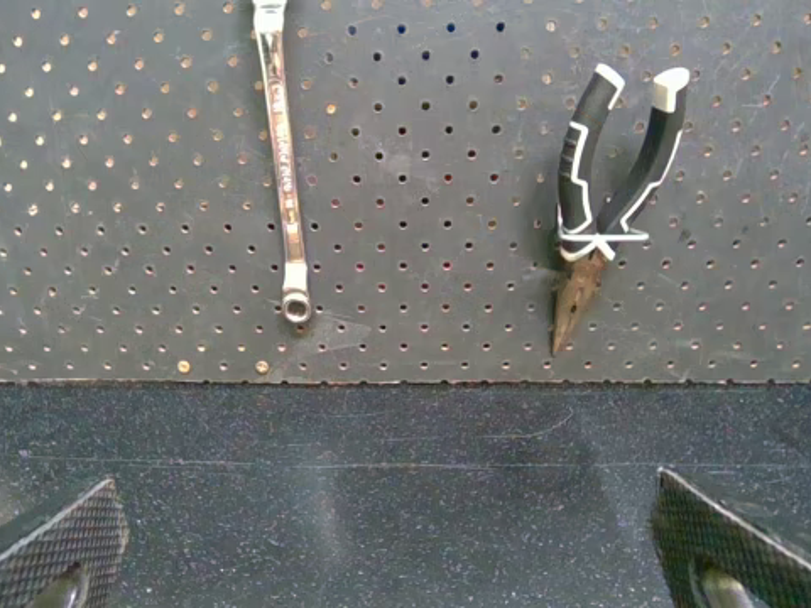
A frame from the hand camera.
<question>how far ahead along the gripper direction is the long wrench at pixel <293, 269>
[metres]</question>
<answer>0.230 m</answer>
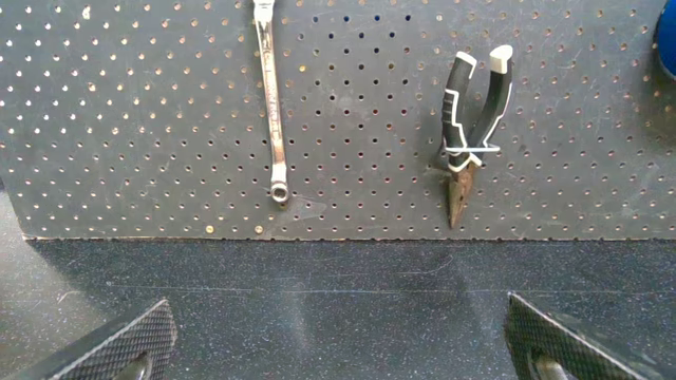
<question>how far ahead along the gripper direction is the long wrench at pixel <266, 58>
[metres]</question>
<answer>0.236 m</answer>
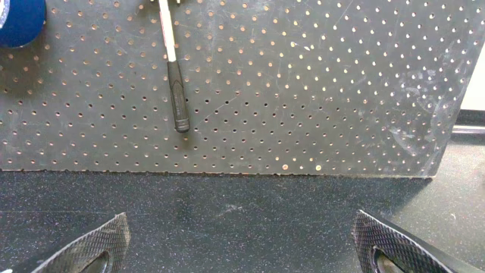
<question>how far ahead along the gripper direction is the pegboard at pixel <327, 80>
[metres]</question>
<answer>0.251 m</answer>
